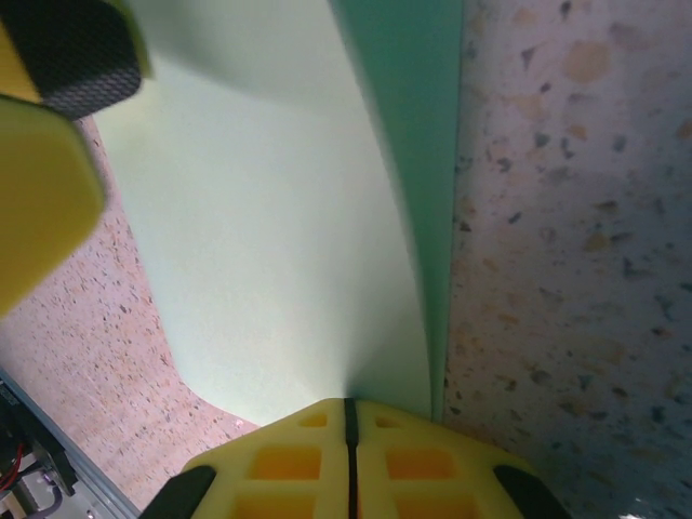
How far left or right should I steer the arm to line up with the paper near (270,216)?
left: 1.6 cm
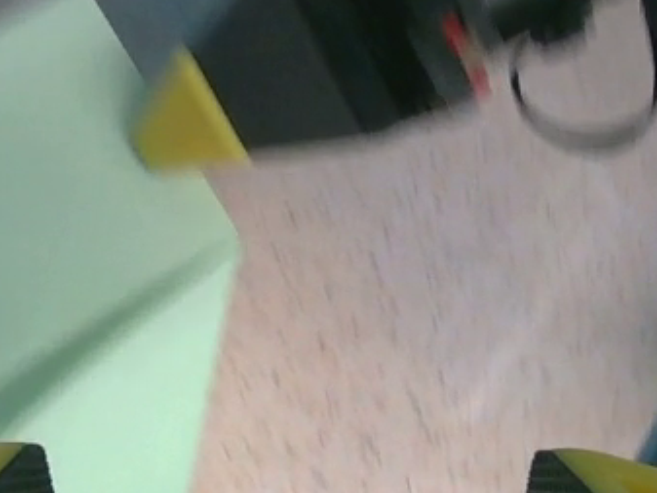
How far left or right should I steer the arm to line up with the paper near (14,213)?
left: 8.5 cm
